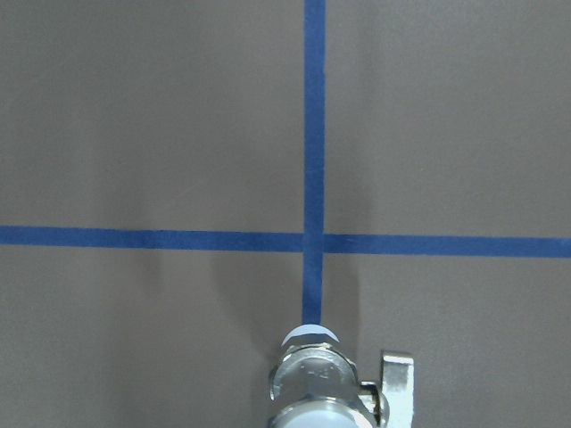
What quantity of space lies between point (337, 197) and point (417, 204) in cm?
4.0

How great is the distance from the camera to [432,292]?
212 millimetres

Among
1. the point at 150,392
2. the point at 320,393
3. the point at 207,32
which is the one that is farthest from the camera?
the point at 150,392

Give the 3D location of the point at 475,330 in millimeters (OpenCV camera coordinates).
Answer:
(98, 59, 213)

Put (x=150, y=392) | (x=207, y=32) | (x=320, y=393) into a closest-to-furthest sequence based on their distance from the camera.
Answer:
(x=320, y=393) → (x=207, y=32) → (x=150, y=392)

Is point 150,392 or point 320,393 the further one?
point 150,392

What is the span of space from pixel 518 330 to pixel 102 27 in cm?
25.8

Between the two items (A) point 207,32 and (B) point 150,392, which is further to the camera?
(B) point 150,392

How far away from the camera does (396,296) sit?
213 millimetres

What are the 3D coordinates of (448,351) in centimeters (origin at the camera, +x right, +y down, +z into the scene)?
(8.5, 7.1, 21.5)

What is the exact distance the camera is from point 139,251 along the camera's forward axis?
21.6 cm

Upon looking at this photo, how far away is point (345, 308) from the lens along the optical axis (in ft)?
0.705

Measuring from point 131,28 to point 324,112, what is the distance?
0.102 meters

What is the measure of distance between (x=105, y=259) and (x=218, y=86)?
0.352 ft

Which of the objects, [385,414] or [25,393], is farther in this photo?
[25,393]

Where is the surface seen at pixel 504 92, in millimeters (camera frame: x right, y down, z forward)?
(104, -59, 196)

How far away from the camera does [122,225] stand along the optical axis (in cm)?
21.4

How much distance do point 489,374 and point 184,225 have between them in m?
0.177

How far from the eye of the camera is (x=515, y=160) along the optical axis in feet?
0.658

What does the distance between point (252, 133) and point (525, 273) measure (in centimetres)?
15.4

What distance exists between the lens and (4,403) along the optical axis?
0.232 meters

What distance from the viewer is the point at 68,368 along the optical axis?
0.745 ft

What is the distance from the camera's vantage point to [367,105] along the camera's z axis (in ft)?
0.657
